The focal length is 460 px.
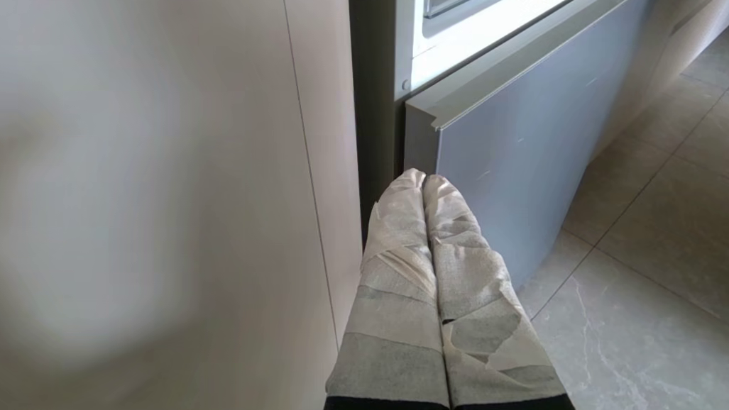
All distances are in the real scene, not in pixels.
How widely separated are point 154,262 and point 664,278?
125.9 centimetres

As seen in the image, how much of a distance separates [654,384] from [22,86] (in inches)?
47.58

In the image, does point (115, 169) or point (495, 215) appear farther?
point (495, 215)

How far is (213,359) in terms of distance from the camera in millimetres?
451

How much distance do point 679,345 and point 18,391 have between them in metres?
1.240

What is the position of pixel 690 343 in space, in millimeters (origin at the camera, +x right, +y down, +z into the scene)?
(773, 329, 1046)

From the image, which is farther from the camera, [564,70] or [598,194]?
[598,194]

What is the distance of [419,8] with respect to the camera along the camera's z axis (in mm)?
421

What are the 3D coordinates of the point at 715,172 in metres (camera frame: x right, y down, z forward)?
(1.103, -0.102, 1.397)

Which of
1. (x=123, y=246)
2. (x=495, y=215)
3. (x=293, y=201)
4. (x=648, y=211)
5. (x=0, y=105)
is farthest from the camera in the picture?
(x=648, y=211)

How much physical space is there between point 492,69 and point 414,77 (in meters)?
0.100

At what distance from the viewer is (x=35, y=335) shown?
0.296 meters

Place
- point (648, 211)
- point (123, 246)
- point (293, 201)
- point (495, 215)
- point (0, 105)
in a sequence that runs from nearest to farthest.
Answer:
point (0, 105) < point (123, 246) < point (293, 201) < point (495, 215) < point (648, 211)

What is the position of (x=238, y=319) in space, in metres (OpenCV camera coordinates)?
(-0.124, 0.113, 0.453)

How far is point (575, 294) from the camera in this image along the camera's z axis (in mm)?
1149

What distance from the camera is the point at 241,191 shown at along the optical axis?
0.377m

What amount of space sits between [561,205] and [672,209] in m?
0.570

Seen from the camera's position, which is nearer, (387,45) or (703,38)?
(387,45)

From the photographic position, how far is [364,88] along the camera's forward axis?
0.455 m

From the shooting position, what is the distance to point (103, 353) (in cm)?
34.3

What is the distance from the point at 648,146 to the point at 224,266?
5.057ft

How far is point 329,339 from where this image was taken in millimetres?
642

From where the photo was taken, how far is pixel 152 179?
0.308 metres
